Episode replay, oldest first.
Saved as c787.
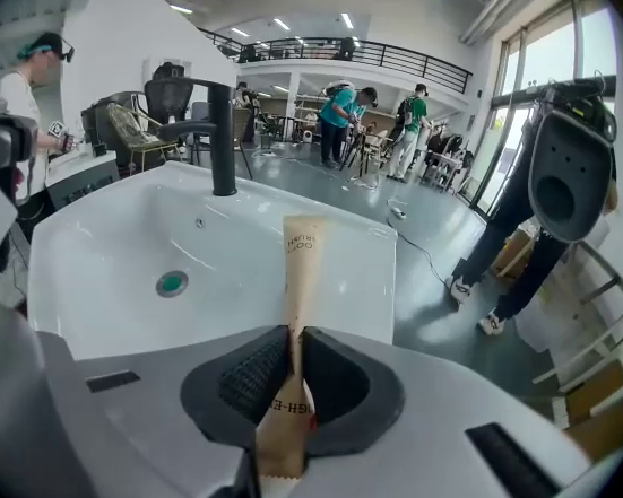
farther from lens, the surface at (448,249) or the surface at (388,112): The surface at (388,112).
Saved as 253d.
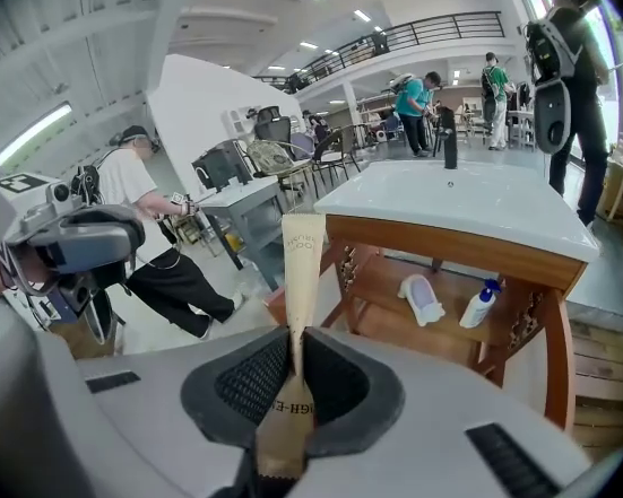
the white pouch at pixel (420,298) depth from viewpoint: 0.46 m.
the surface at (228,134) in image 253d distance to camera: 2.96 m.
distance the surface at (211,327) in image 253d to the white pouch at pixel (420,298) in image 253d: 1.39 m.
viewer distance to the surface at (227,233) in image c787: 0.24 m.
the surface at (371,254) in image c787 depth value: 0.21 m.
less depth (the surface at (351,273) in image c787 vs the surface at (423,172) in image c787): The surface at (351,273) in image c787.
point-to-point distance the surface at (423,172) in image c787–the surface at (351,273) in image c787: 4.58 m.
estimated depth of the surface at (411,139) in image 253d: 2.31 m.
